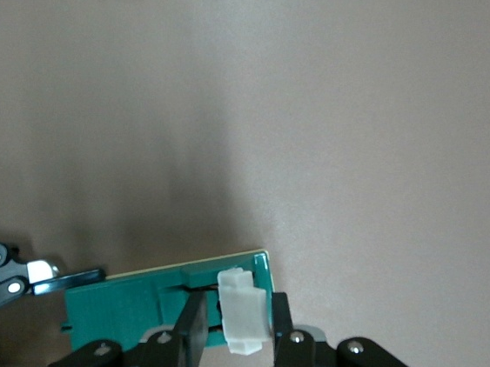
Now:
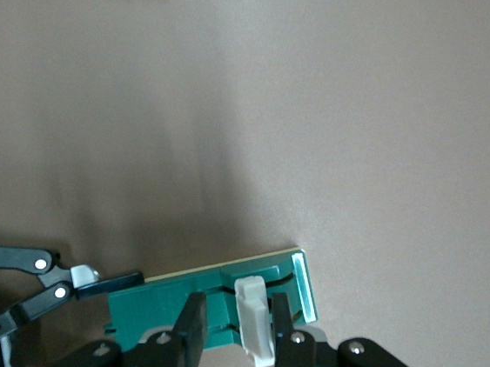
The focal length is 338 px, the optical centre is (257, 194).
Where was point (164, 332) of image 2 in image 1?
on the gripper
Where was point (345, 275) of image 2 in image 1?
[310, 278]
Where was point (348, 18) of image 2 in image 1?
[322, 24]
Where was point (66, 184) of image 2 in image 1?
[30, 178]
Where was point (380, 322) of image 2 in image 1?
[343, 326]
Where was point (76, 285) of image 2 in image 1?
[32, 281]
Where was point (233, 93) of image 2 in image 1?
[204, 93]
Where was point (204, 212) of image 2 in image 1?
[170, 211]
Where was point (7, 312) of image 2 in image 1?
out of view
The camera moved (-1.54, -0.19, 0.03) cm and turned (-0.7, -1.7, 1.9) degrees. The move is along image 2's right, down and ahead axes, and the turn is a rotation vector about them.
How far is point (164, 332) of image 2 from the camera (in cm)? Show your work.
Match in image 1: it moves with the camera, so can't triangulate
Depth ≈ 12.0 cm
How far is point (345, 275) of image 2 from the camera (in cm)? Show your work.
Match in image 1: (310, 278)
Lens distortion: small
Without the rotation = (310, 278) rotated by (0.7, 1.7, -1.9) degrees = (323, 272)
Parallax in x = 323 - 345 = -22 px
Pixels from centre = 323 - 257 = 66 px
Depth = (focal length * move right - pixels from centre * move ahead) / parallax = (338 * (-1.54) - 66 * 0.03) / (-22) = (-520.52 - 1.98) / (-22) = -522.5 / (-22) = 23.8 cm
